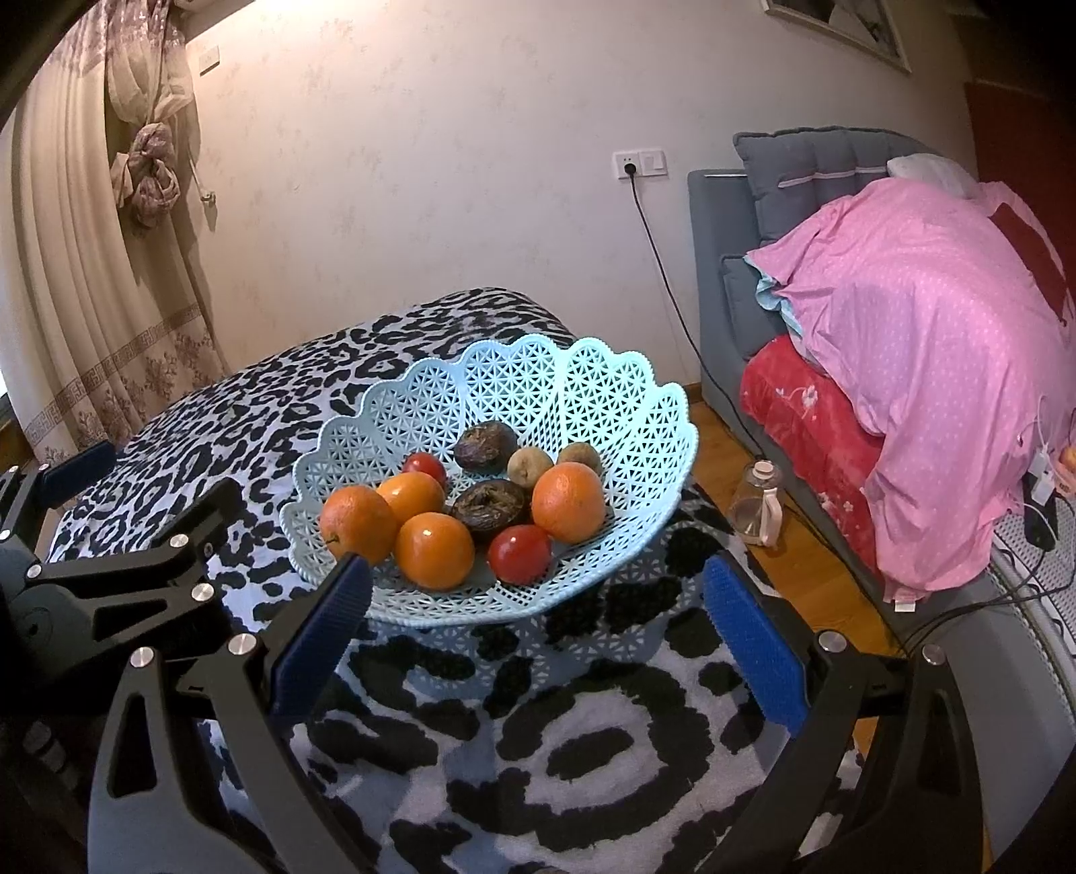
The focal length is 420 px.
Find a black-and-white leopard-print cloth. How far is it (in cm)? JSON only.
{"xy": [599, 735], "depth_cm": 11.8}
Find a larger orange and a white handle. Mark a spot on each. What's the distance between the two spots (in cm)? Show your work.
Larger orange: pixel (565, 499), depth ~ 18.6 cm
White handle: pixel (771, 508), depth ~ 86.8 cm
Difference across the image ~ 57.5 cm
Depth difference = 86.8 - 18.6 = 68.2 cm
Straight-line distance = sqrt(difference across the image**2 + depth difference**2) = sqrt(57.5**2 + 68.2**2) = 89.2 cm
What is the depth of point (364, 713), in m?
0.138
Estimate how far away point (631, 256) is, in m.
1.226
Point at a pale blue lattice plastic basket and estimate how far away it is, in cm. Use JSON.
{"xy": [596, 396], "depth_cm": 25.9}
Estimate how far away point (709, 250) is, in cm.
114.8
